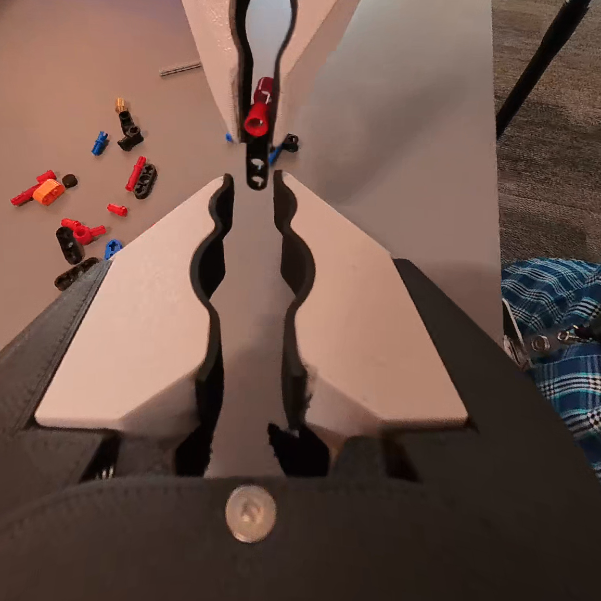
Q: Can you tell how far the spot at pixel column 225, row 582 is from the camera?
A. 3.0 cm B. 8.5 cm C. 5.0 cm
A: C
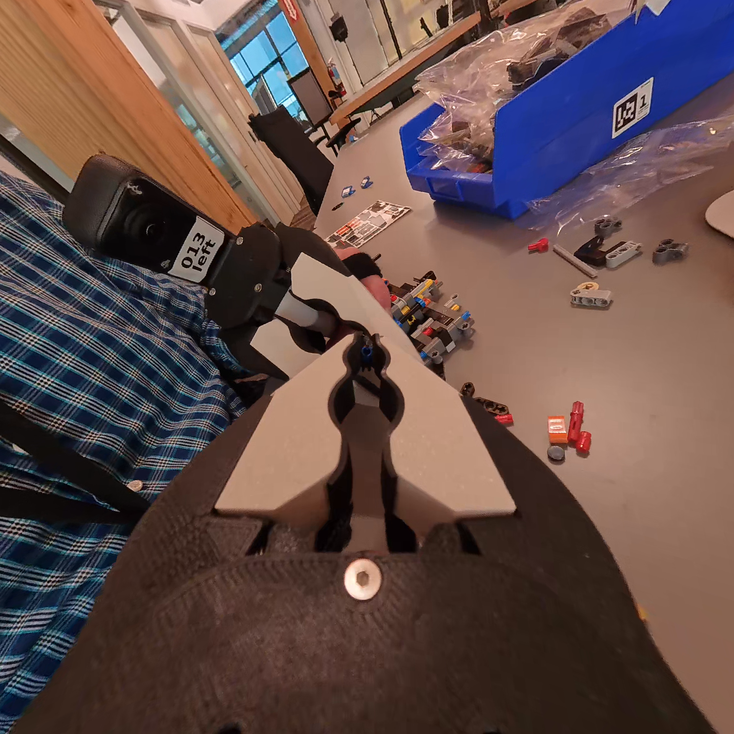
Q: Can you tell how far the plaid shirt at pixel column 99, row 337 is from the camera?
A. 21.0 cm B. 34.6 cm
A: A
